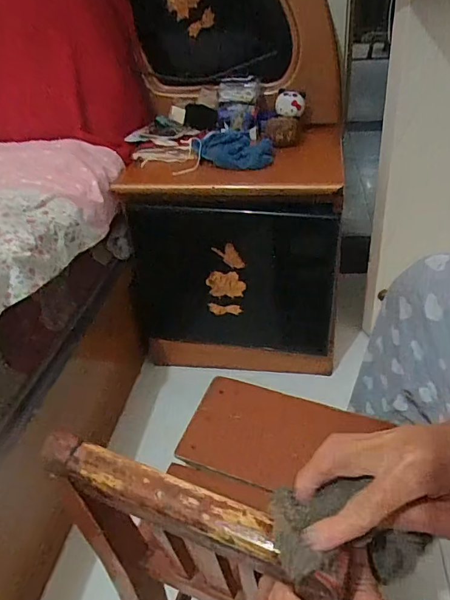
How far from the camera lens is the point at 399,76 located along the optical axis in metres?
0.80

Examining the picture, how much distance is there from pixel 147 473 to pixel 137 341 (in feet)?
2.50

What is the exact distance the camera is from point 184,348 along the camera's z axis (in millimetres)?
1073

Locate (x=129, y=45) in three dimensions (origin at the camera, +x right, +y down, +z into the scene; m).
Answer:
(-0.195, -0.520, 0.938)

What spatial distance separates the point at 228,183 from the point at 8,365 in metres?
0.47

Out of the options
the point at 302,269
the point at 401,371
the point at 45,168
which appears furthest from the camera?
the point at 302,269

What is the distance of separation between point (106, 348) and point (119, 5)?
2.306 ft

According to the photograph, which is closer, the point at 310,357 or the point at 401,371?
the point at 401,371

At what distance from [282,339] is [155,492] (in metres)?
0.73

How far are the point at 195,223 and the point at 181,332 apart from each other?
0.908 feet

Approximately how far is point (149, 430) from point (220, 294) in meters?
0.42

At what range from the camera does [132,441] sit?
113.9cm

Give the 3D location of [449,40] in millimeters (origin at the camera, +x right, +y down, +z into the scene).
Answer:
(372, -429, 734)

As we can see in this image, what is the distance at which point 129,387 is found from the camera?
1.11 metres

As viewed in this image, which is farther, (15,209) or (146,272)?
(146,272)

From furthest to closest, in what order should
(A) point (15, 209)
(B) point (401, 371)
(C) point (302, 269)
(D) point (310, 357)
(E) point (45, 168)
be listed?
1. (D) point (310, 357)
2. (C) point (302, 269)
3. (E) point (45, 168)
4. (A) point (15, 209)
5. (B) point (401, 371)

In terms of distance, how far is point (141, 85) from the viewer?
1.02m

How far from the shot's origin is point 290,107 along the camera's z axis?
3.174 feet

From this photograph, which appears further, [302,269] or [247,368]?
[247,368]

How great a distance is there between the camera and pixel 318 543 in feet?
0.86

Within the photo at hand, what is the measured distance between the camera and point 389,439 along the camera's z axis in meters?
0.27

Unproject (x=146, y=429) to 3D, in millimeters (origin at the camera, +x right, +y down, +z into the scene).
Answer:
(-192, 317, 1143)

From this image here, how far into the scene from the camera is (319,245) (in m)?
0.88
